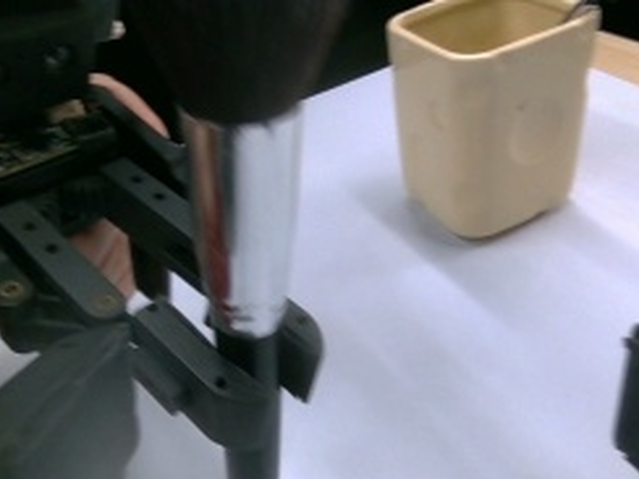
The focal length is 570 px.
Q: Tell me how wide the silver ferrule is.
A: 0.019 m.
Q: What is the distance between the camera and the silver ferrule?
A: 0.096 m.
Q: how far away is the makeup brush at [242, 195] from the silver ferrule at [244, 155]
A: 0.008 m.
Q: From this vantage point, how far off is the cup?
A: 0.248 m.
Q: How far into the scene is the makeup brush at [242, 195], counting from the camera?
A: 0.102 m.
